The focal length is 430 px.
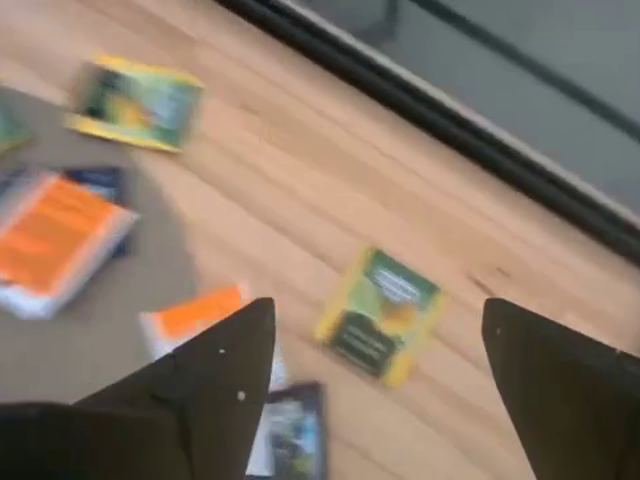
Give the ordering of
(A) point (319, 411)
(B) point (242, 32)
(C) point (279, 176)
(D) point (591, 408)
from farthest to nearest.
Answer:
(B) point (242, 32) > (C) point (279, 176) > (A) point (319, 411) > (D) point (591, 408)

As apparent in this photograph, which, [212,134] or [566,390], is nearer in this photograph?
[566,390]

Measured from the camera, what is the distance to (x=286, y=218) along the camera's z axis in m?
0.305

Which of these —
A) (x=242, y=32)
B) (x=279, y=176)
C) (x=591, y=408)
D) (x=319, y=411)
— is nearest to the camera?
(x=591, y=408)

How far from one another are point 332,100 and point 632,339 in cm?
28.5

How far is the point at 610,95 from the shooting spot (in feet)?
4.596

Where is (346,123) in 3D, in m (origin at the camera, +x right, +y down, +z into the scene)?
(0.020, -0.090, 0.332)

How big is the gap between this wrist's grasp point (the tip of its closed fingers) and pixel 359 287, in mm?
186

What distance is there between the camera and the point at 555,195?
1.029 ft

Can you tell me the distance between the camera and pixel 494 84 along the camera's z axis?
4.515 feet

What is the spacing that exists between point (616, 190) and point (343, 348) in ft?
4.552

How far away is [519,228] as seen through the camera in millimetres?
318

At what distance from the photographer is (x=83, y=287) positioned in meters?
0.277

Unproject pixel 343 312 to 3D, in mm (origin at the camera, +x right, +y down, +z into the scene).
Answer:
(16, 49, 288)

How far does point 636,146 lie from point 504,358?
5.394 ft

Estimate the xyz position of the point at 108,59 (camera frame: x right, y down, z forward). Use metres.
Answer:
(-0.156, -0.134, 0.327)

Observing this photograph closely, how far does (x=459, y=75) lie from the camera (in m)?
1.377

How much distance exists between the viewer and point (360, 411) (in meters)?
0.270

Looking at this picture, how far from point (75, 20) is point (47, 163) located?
0.122m

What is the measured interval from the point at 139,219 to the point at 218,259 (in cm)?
5.9

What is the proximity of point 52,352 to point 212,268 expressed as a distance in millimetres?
105

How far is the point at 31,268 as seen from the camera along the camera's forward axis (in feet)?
0.848

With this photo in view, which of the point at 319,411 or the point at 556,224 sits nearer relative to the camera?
the point at 319,411

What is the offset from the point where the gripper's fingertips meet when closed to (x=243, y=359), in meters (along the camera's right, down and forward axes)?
(-0.030, 0.003, -0.028)

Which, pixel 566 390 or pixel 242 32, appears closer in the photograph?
pixel 566 390

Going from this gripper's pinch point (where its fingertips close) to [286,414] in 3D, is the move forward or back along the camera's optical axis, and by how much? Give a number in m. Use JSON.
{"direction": "forward", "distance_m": 0.146}

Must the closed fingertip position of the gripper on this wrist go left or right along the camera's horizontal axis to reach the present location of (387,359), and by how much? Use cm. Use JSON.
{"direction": "right", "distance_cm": 2.8}
